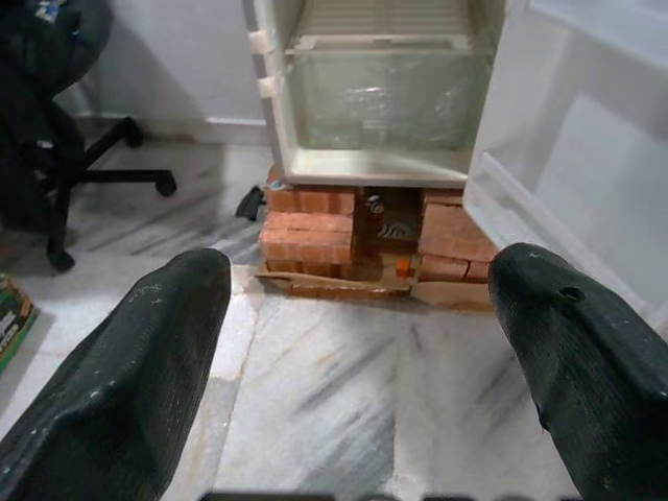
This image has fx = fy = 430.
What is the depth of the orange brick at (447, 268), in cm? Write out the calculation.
Physical size ≈ 9.4 cm
Opposite edges: (421, 268), (468, 268)
Apparent size = 468 - 421 = 47 px
Depth = focal length * physical size / apparent size = 430 * 9.4 / 47 = 86.0 cm
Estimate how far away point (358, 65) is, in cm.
79.5
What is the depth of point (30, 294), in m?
1.030
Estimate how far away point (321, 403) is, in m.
0.817
